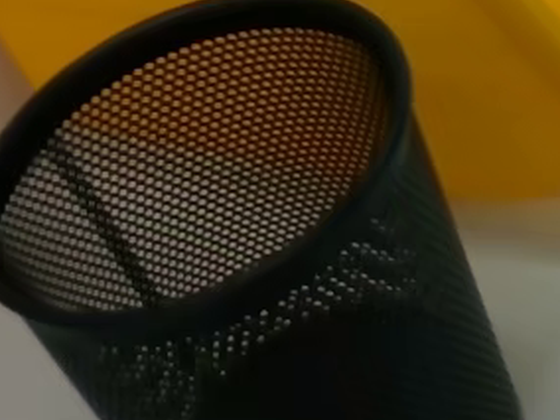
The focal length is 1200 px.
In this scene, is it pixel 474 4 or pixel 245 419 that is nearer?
pixel 245 419

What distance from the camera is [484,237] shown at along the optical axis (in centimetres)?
31.4

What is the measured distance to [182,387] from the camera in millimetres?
198

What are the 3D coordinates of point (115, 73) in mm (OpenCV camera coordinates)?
(-33, -28, 243)

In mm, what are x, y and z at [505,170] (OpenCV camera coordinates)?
(56, -10, 297)

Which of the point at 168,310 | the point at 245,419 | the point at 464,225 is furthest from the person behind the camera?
the point at 464,225

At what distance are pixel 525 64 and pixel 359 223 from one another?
90 millimetres

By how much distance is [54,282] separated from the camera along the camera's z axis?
237mm

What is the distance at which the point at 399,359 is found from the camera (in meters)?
0.212

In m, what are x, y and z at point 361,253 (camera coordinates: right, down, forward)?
(0.013, 0.007, 0.190)

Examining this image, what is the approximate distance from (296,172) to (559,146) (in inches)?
2.44

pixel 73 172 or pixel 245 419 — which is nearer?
pixel 245 419

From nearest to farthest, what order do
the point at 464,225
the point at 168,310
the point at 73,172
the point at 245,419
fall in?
the point at 168,310 → the point at 245,419 → the point at 73,172 → the point at 464,225

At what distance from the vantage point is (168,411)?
8.06 inches

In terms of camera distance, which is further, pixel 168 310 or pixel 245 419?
pixel 245 419

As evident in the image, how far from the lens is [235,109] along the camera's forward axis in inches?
9.89

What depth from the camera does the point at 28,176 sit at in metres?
0.233

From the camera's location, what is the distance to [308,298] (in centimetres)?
18.8

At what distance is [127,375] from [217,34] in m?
0.077

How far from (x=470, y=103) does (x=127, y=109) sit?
83 millimetres

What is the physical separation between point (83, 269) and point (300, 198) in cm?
5.0

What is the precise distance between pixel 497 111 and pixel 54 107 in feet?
0.337

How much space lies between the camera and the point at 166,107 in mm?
249
